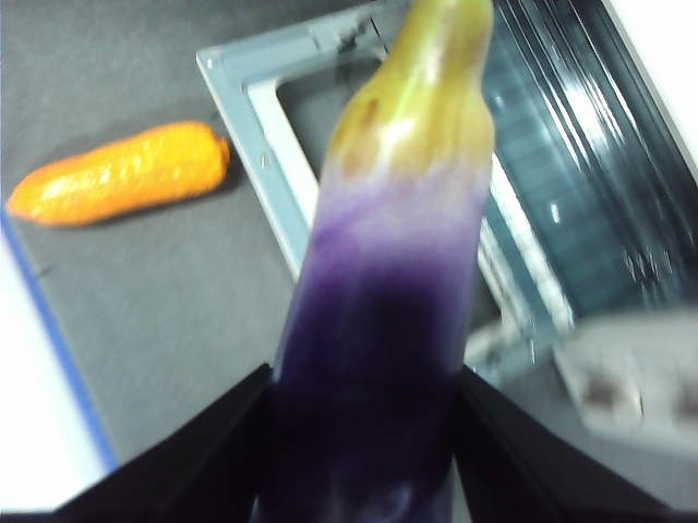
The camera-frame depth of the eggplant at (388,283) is 9.5 centimetres.
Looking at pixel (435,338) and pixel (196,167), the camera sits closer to pixel (435,338).
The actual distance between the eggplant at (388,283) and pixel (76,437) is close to 30.7 centimetres.
